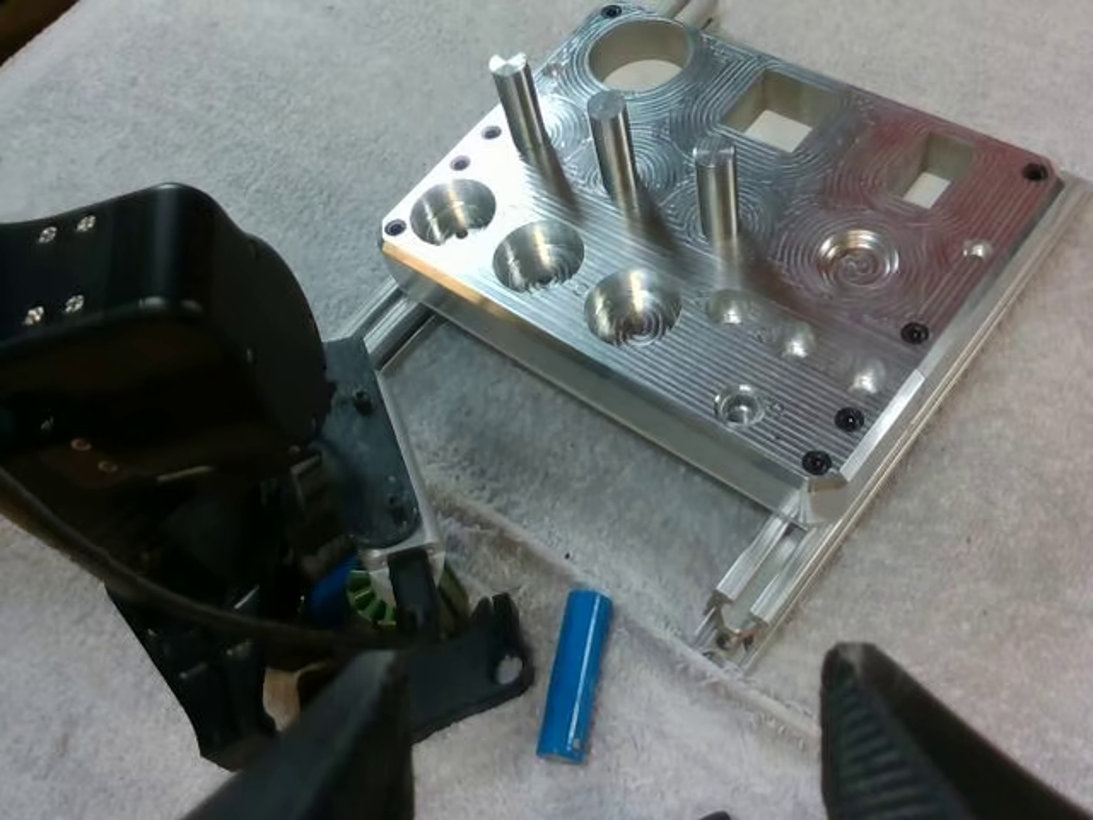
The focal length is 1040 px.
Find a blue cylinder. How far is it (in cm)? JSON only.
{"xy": [586, 624], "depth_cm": 40.2}
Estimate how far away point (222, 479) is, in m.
0.313
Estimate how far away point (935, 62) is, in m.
0.544
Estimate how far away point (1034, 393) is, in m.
0.440
